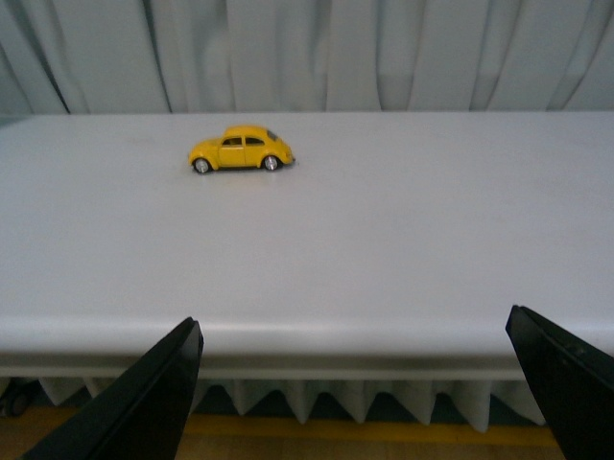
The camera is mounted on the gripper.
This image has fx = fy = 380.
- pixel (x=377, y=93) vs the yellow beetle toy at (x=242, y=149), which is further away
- pixel (x=377, y=93)
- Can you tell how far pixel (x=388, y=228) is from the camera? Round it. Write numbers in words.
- thirty-seven centimetres
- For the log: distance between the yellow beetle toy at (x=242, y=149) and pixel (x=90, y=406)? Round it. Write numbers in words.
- forty-one centimetres
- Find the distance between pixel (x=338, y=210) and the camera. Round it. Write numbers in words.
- forty centimetres
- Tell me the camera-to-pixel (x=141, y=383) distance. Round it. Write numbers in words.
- seven centimetres
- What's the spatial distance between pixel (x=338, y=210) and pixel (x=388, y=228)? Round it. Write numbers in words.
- six centimetres
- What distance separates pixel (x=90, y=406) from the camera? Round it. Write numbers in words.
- seven centimetres
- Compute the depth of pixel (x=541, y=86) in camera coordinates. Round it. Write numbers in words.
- sixty-one centimetres
